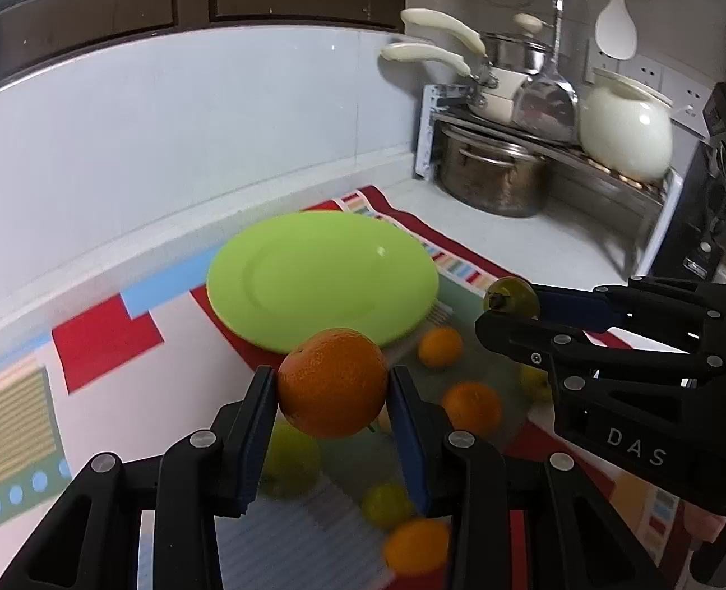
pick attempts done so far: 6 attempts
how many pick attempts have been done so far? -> 6 attempts
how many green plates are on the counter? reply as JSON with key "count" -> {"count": 1}
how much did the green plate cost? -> Can't tell the price of the plate from a photo.
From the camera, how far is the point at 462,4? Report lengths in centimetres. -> 42.5
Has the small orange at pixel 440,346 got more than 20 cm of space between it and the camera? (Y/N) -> Y
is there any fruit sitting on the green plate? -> no, it's empty
